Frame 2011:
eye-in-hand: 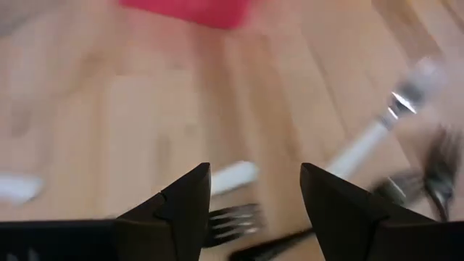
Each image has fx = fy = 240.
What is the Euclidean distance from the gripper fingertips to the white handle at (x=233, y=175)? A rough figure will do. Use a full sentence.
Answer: Distance from the claw tips to the white handle at (x=233, y=175) is estimated at 83 mm.
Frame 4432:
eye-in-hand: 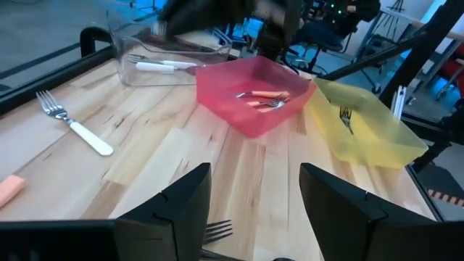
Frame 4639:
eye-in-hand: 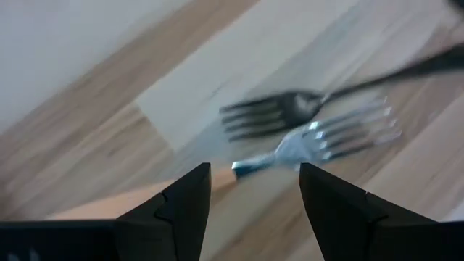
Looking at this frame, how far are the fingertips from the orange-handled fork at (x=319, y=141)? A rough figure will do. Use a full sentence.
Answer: Right now, the orange-handled fork at (x=319, y=141) is 52 mm from the gripper tips.
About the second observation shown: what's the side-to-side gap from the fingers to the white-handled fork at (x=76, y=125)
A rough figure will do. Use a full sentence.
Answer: The lateral shift required before the jaws line up with the white-handled fork at (x=76, y=125) is 248 mm left.
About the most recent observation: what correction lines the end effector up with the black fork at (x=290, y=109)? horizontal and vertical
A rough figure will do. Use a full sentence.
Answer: The lateral and vertical move bringing the gripper in line with the black fork at (x=290, y=109) is 24 mm right and 20 mm up.
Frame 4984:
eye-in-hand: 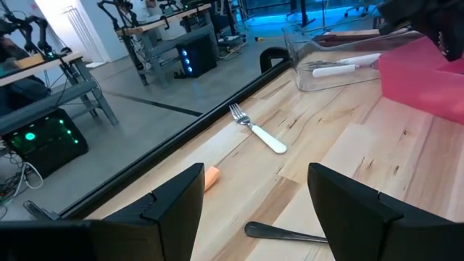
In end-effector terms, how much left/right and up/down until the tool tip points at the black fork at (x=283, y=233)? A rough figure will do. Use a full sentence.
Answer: Relative to where the gripper currently aims, the black fork at (x=283, y=233) lies 38 mm right and 118 mm down.
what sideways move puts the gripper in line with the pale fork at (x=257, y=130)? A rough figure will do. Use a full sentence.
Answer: With respect to the gripper tips, the lateral displacement of the pale fork at (x=257, y=130) is 27 mm right.
